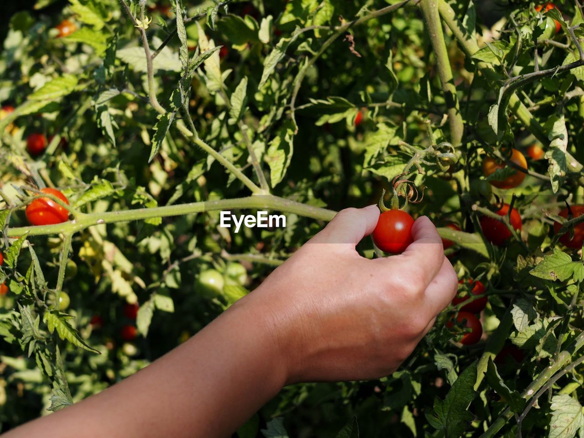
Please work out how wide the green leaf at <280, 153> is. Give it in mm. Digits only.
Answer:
17
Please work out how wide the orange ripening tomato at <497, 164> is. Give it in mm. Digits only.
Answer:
29
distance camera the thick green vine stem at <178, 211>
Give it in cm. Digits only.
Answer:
53
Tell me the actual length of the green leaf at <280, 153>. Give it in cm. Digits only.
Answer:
5
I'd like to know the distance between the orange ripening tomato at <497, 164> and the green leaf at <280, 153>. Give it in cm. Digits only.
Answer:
14
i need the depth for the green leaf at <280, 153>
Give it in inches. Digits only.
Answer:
23
